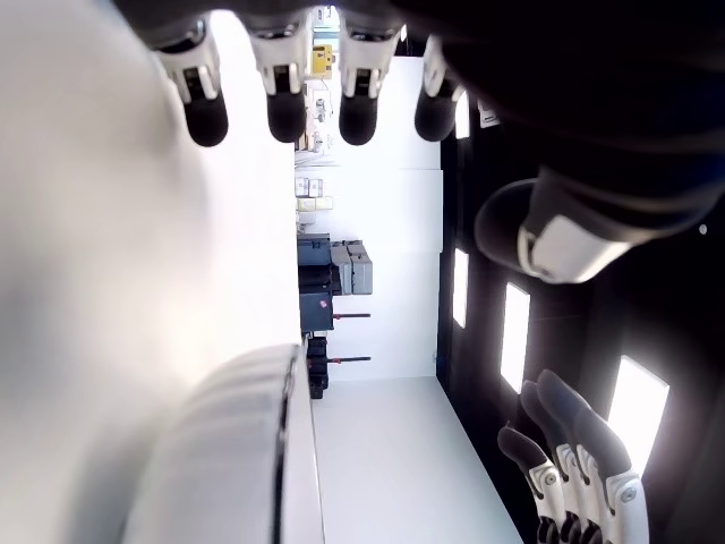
### Please report the distance between the lens and the spot at pixel [395, 498]. A rough figure will do.
261 cm.

### Which of the spot at pixel [468, 512] and the spot at pixel [420, 440] is at the front, depth-wise?
The spot at pixel [468, 512].

### camera to the spot at pixel [701, 455] distance pls
A rough figure will do.
147 cm.

### Which is closer to where the photo was taken from, the spot at pixel [429, 349] or the spot at pixel [651, 465]?
The spot at pixel [651, 465].

### Could you estimate how far the spot at pixel [398, 272] is from the camera? A rough figure will do.
379 cm.

### Roughly how far is the spot at pixel [651, 465] from the spot at pixel [420, 440] in the actual scene? A rough figure will do.
181 cm.

